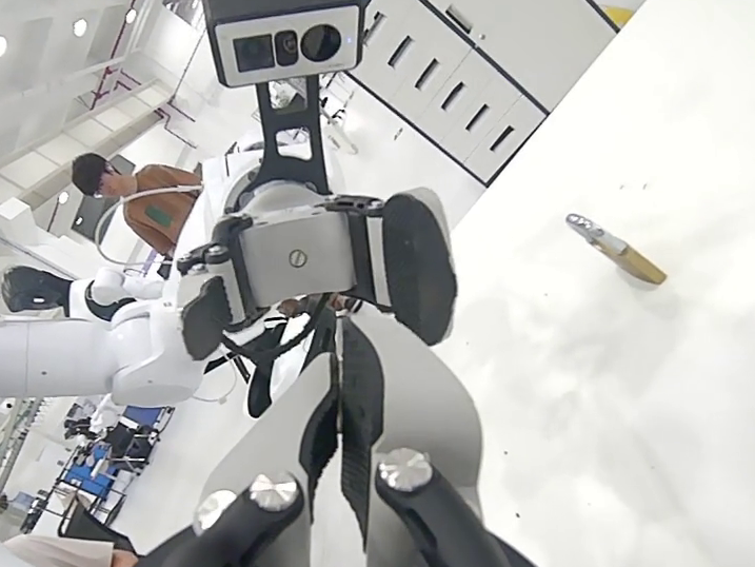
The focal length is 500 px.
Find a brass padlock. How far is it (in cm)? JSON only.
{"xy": [619, 250], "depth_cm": 29.8}
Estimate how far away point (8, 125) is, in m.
4.962
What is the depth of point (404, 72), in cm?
205.5
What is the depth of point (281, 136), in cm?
29.0
